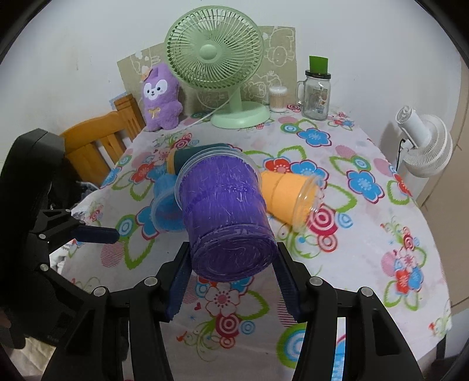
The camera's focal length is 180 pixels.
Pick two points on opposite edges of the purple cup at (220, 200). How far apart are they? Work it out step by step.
Physical size ≈ 10.0 cm
Edges: (208, 148), (240, 279)
Size in the image = √((240 - 208)² + (279 - 148)²) = 135 px
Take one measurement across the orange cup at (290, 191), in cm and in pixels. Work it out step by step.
Physical size ≈ 6.2 cm
Edges: (287, 223), (292, 173)
Size in the image = √((292 - 287)² + (223 - 173)²) = 50 px
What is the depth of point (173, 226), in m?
0.254
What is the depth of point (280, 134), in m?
0.405
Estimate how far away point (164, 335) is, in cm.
16.2
